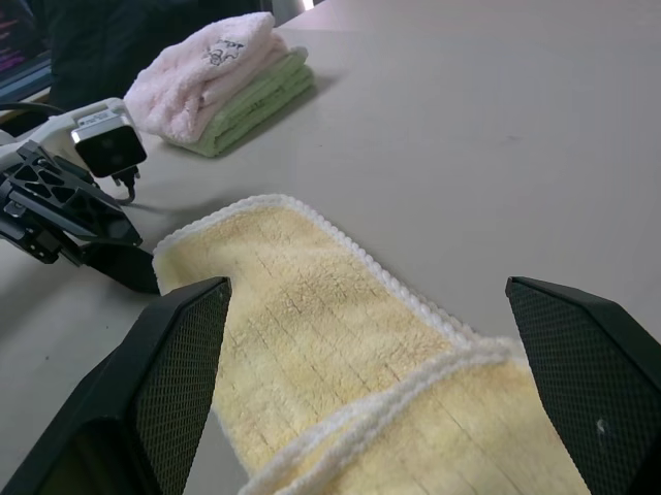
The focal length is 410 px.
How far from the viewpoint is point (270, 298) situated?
0.241 metres

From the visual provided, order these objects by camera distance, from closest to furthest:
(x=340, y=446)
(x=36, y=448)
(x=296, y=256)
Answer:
(x=36, y=448) < (x=340, y=446) < (x=296, y=256)

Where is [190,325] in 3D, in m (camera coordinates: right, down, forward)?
(-0.025, 0.015, 0.076)

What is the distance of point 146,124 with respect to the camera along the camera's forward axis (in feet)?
1.397

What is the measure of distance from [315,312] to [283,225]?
0.089 m

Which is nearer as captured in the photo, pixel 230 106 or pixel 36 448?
pixel 36 448

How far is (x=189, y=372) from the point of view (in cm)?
7.4

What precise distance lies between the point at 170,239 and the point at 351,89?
10.26 inches

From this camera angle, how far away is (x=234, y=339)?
230 millimetres

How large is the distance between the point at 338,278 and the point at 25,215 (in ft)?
0.612

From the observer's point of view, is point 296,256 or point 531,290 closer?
point 531,290

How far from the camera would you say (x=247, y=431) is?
7.49 inches

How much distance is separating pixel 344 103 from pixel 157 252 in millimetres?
243

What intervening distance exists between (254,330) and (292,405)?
0.053 m

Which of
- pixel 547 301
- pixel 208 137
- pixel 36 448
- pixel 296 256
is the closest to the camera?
pixel 36 448

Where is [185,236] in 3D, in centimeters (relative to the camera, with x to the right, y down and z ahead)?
(-10.3, -0.8, 30.1)

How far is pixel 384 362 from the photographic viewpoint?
0.630 ft

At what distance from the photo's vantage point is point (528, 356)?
0.094 metres

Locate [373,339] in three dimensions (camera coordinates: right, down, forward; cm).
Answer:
(2.4, 4.6, 20.1)

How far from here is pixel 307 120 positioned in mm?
416

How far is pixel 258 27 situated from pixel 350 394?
0.380 m

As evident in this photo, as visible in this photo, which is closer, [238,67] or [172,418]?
[172,418]

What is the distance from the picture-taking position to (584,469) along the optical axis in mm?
72
